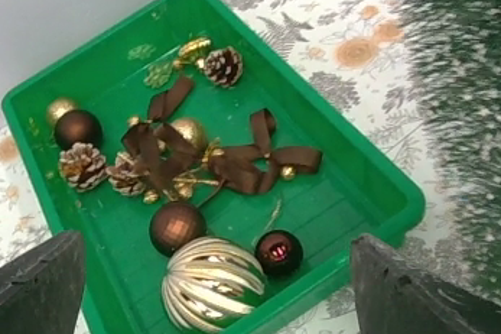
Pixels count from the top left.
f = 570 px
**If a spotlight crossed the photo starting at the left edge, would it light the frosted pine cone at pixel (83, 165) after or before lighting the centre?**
before

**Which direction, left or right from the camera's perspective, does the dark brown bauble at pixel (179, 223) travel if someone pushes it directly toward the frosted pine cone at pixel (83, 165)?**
left

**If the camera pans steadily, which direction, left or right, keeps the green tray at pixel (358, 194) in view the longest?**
right

